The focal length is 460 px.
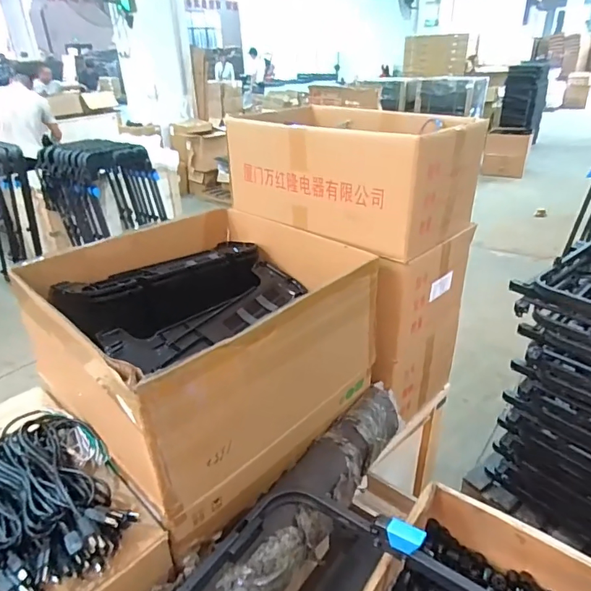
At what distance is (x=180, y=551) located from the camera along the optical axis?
0.760 meters

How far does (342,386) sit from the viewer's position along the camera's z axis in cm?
99.8

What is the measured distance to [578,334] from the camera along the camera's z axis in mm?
1355

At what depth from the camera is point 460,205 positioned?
1088 millimetres

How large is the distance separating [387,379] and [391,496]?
0.279 m

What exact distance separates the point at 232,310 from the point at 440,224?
0.510 meters

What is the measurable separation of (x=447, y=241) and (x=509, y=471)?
1027 mm

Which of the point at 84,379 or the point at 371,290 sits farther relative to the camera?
the point at 371,290

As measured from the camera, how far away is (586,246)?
1682 millimetres

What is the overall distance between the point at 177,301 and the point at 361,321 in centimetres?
41.4

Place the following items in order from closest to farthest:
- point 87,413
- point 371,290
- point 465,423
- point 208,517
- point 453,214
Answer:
point 208,517 < point 87,413 < point 371,290 < point 453,214 < point 465,423

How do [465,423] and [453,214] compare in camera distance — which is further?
[465,423]

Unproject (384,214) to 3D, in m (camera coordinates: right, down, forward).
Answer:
(0.184, -0.167, 0.941)

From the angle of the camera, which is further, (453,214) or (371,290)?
(453,214)

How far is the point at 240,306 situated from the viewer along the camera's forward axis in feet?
3.441

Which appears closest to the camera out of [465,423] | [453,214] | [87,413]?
[87,413]

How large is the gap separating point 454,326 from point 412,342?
0.258 metres

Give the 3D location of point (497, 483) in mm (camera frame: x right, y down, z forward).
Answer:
(741, 689, 1677)

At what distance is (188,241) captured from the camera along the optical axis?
122.6cm

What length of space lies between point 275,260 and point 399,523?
72.3 cm

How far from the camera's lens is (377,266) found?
3.134ft

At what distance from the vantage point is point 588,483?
141.7cm

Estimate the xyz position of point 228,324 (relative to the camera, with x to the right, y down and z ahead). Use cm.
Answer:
(-14.7, 6.4, 100.3)
